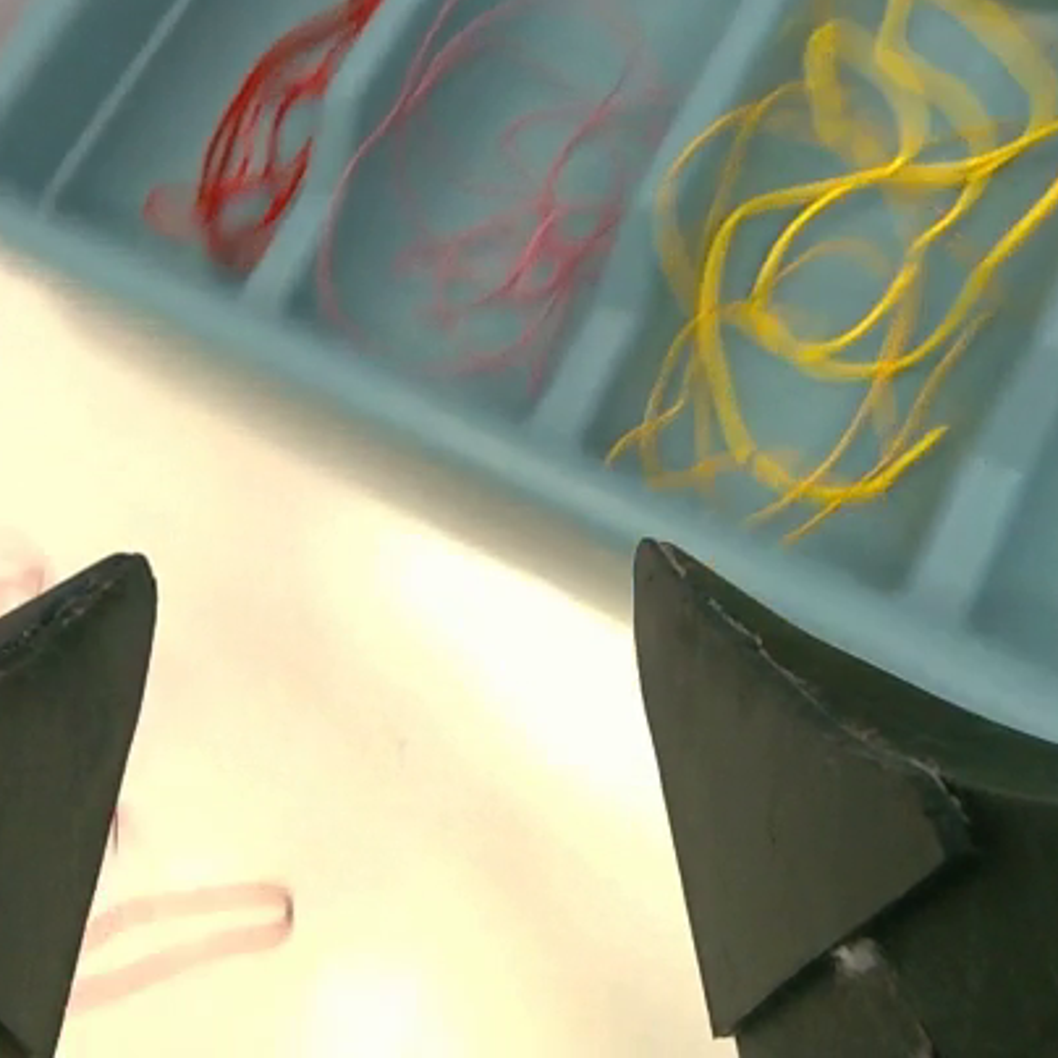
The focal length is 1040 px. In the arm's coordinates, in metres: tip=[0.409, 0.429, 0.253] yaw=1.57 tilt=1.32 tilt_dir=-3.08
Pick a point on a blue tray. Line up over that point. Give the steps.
Blue tray: at (1054, 574)
Spot straight below the gripper: (578, 769)
Offset right in the picture ≈ 0.148 m
Offset up in the picture ≈ 0.045 m
Picture right, in the arm's axes = (cos(yaw), sin(yaw)) = (cos(1.57), sin(1.57)) = (0.001, 1.000)
Picture up, in the arm's axes = (-sin(yaw), cos(yaw)) = (-1.000, 0.001)
Move = offset right × picture right + offset up × picture up = 0.148 × (0.001, 1.000) + 0.045 × (-1.000, 0.001) = (-0.045, 0.148) m
Goal = tip + move = (0.409, 0.429) + (-0.045, 0.148) = (0.364, 0.577) m
Length of the move = √((-0.045)² + 0.148²) = 0.155 m
Lined up to begin with (within 0.02 m)? 0.155 ≥ 0.02, so no
